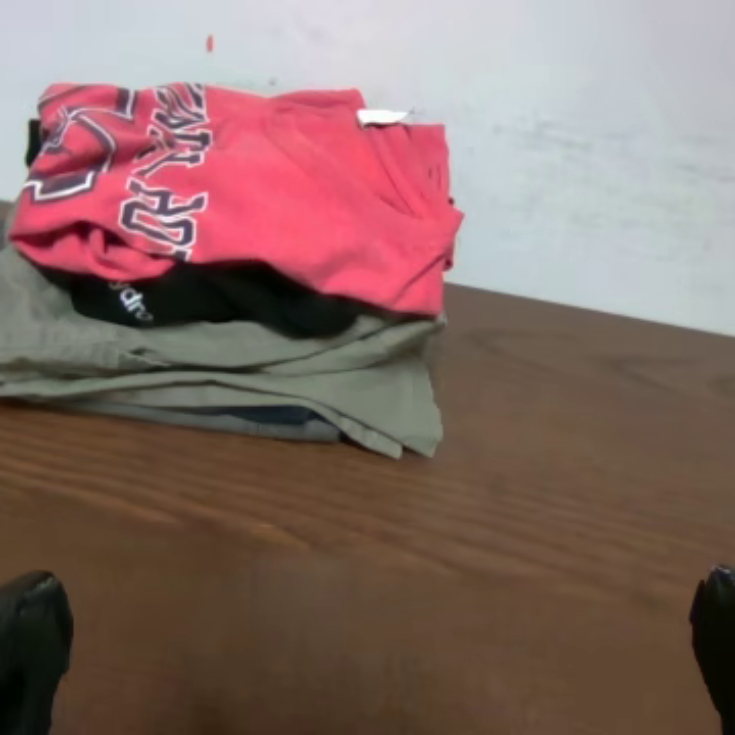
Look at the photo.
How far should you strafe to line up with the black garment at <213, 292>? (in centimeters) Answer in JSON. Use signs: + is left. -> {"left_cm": 9.4}
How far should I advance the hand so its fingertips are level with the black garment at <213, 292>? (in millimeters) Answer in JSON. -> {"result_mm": 274}
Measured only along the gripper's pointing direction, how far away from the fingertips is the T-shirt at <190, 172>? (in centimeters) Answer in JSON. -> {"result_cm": 30.4}
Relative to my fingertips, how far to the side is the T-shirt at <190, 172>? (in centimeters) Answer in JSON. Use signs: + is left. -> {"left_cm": 10.7}
